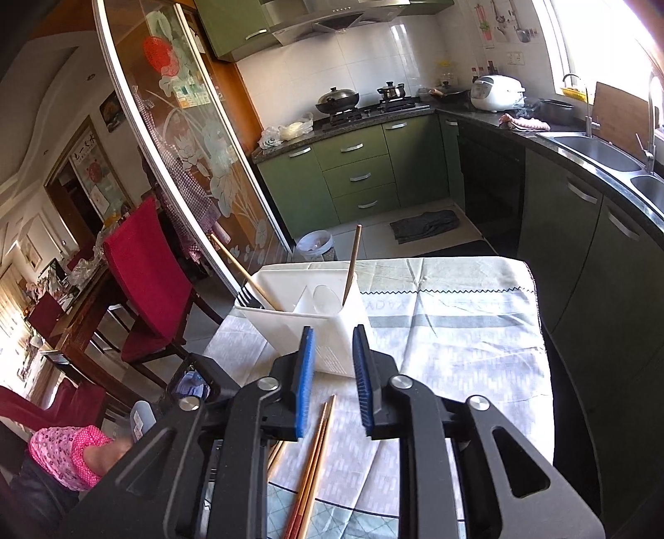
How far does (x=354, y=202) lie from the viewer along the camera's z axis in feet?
5.85

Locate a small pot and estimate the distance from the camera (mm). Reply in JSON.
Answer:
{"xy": [391, 91], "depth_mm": 1437}

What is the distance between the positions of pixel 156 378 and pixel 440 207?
7.427ft

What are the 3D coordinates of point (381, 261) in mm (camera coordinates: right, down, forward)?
(102, -25, 501)

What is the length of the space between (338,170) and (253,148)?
25.53 inches

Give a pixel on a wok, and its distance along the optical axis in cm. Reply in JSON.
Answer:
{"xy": [337, 100], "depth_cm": 141.8}

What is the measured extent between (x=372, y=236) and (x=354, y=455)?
1.67m

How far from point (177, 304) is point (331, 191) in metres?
1.22

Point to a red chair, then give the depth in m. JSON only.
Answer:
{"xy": [145, 286], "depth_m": 0.889}

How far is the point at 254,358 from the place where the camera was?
421 mm

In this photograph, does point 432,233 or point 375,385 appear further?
point 432,233

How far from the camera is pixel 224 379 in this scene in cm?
21.3

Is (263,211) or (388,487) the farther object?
(263,211)

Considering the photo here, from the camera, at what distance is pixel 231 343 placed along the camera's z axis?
0.47 metres

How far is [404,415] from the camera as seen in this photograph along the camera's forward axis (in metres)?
0.07

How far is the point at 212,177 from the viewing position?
107.4cm

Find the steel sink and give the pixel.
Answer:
[594, 147]

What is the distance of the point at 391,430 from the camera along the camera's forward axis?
6.5 cm

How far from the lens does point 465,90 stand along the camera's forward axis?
125.1 centimetres

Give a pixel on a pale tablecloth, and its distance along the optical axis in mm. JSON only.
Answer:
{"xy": [457, 344], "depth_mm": 319}

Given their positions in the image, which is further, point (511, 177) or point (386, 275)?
point (511, 177)

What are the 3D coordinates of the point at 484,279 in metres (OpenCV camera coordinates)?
(0.263, 0.010, 0.380)

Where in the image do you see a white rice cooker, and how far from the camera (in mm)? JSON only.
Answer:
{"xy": [496, 93], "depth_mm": 844}
